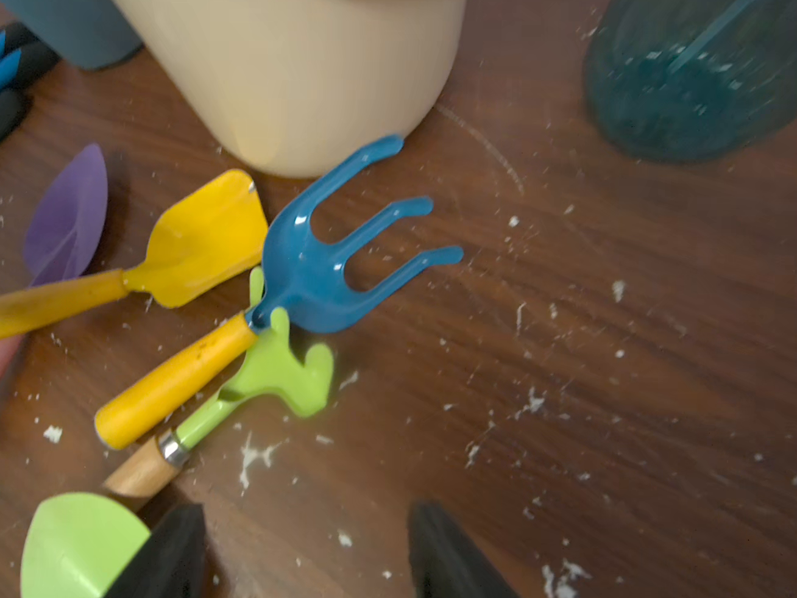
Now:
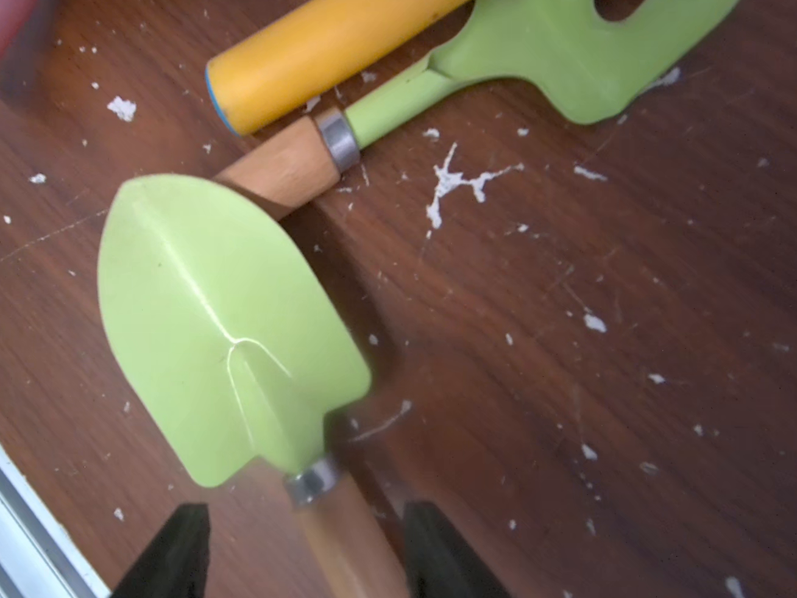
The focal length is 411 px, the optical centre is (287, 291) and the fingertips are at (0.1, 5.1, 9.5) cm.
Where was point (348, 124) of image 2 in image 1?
[176, 438]
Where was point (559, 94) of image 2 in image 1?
[295, 399]
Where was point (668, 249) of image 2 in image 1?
[374, 481]
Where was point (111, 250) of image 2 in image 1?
[30, 551]
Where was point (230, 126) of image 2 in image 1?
[111, 447]
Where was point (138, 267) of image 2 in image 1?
[47, 562]
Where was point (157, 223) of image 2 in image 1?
[59, 530]
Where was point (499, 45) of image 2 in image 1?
[263, 372]
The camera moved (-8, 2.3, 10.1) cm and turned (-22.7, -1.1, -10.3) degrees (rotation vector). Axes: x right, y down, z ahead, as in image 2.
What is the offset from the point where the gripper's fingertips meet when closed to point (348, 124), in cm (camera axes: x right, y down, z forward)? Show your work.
In image 1: (176, 438)
Lens distortion: small
Corrected for the turn = (176, 438) rotated by (22.7, 1.1, 10.3) degrees = (181, 250)
Parallax in x = 181 - 348 = -167 px
Pixels from centre = 181 - 287 = -106 px
Depth = (focal length * move right - pixels from centre * move ahead) / parallax = (411 * (-8) - (-106) * 10.1) / (-167) = (-3288 - (-1070.6)) / (-167) = -2217.4 / (-167) = 13.3 cm
Right of the camera ~ 2.0 cm
Down from the camera ~ -5.1 cm
From the fingertips = (right, down, depth) - fingertips = (2.0, -5.1, 13.3) - (0.1, 5.1, 9.5) = (1.9, -10.2, 3.8) cm
Would closing now pinch that exact spot? no
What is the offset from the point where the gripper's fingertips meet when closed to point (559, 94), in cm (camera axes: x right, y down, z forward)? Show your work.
In image 1: (295, 399)
Lens distortion: small
Corrected for the turn = (295, 399) rotated by (22.7, 1.1, 10.3) degrees = (298, 235)
Parallax in x = 298 - 559 = -261 px
Pixels from centre = 298 - 287 = 11 px
Depth = (focal length * move right - pixels from centre * move ahead) / parallax = (411 * (-8) - 11 * 10.1) / (-261) = (-3288 - 111.1) / (-261) = -3399.1 / (-261) = 13.0 cm
Right of the camera ~ 8.6 cm
Down from the camera ~ -5.8 cm
From the fingertips = (right, down, depth) - fingertips = (8.6, -5.8, 13.0) - (0.1, 5.1, 9.5) = (8.5, -10.9, 3.5) cm
Would closing now pinch that exact spot? no
